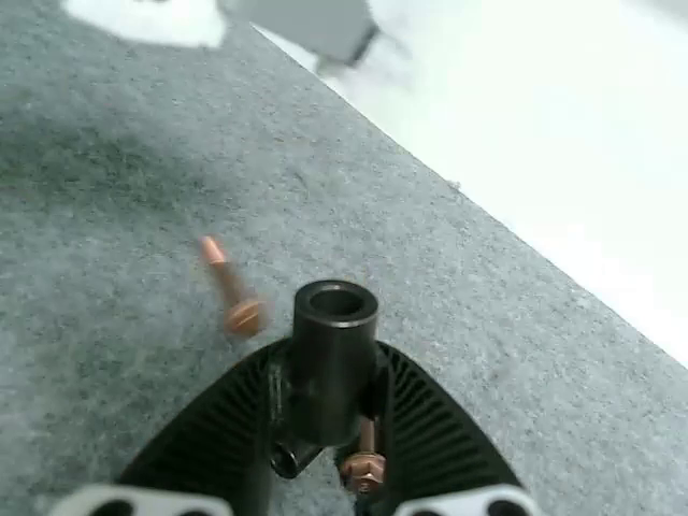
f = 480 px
closest between the spot at pixel x=190, y=115 and the spot at pixel x=342, y=97 - The spot at pixel x=190, y=115
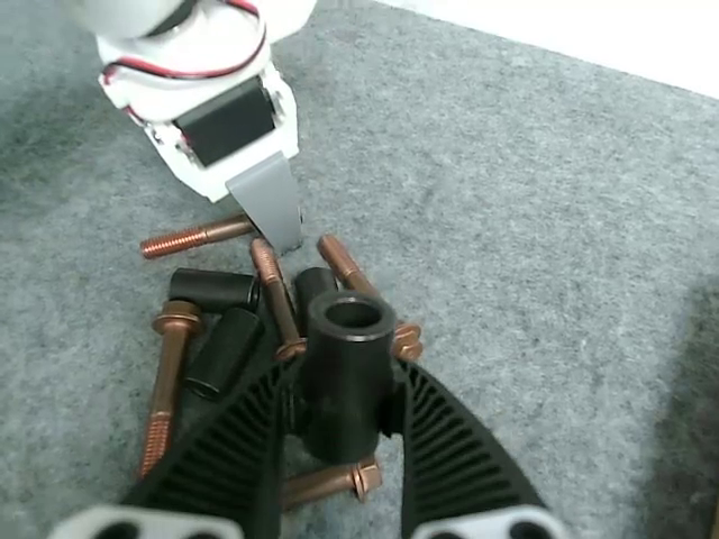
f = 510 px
closest between the black sleeve at x=351, y=338 and the spot at pixel x=463, y=20 - The black sleeve at x=351, y=338
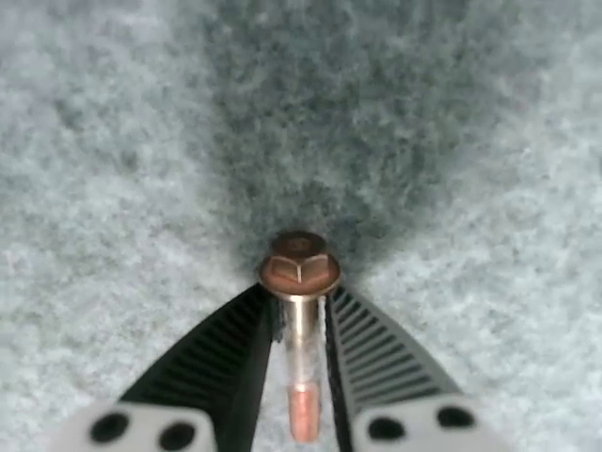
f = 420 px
closest between the spot at pixel x=374, y=416 and the spot at pixel x=26, y=30 - The spot at pixel x=374, y=416
